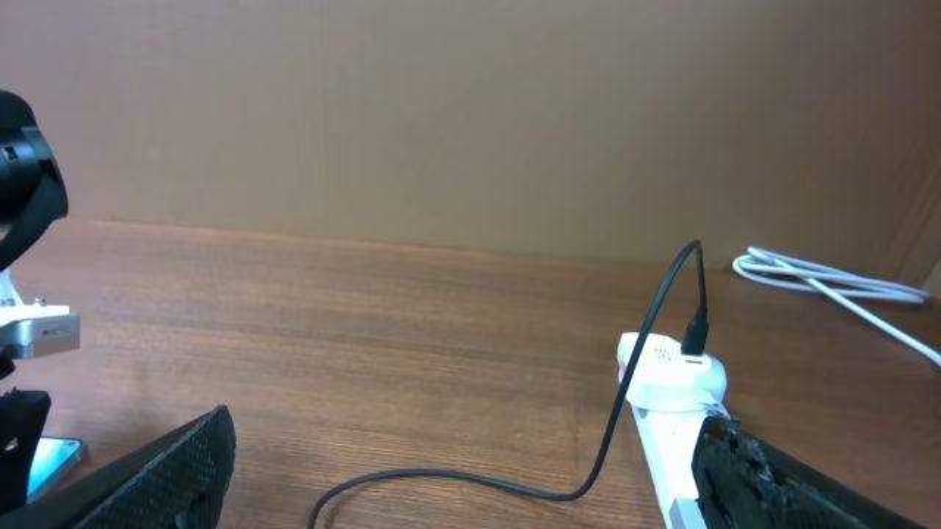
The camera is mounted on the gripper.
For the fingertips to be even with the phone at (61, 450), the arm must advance 0.150 m.
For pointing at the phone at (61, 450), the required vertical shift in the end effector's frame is down.
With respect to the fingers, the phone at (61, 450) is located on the left.
